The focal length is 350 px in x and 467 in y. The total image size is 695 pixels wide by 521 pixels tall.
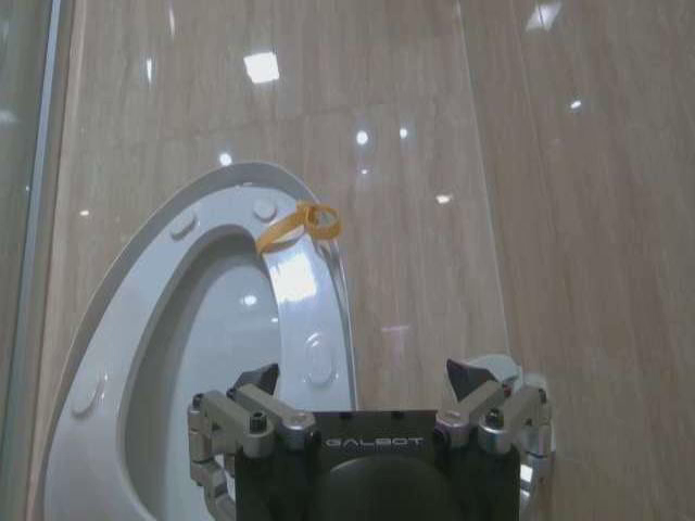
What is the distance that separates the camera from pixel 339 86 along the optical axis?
88.9 centimetres

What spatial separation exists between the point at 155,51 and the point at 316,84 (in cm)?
47.0

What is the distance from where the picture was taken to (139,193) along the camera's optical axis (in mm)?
878

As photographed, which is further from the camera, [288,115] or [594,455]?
[288,115]

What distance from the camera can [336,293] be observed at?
44.2 cm

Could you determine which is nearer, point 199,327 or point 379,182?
point 199,327

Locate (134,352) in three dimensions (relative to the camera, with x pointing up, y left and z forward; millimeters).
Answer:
(-80, 281, 450)

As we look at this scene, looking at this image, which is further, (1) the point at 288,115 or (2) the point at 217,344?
(1) the point at 288,115

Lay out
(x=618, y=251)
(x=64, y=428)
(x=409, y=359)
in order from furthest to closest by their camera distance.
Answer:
(x=409, y=359)
(x=64, y=428)
(x=618, y=251)

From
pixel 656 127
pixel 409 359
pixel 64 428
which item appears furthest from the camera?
pixel 409 359

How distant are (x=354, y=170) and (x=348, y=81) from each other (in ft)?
0.617

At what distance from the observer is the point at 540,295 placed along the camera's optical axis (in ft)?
1.714

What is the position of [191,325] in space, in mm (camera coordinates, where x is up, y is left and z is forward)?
(-61, 233, 512)

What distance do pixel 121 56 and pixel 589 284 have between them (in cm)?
117.7

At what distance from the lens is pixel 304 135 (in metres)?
0.869

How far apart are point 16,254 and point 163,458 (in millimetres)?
700

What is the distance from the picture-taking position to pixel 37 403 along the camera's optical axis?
794 mm

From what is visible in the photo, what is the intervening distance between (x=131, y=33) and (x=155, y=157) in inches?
12.86

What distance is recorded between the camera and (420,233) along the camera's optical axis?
799 mm

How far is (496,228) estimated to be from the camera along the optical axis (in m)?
0.659

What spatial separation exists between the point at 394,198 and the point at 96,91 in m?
0.854

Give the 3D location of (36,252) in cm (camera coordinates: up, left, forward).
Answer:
(3.2, 76.6, 84.3)

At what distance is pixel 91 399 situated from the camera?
1.381 ft
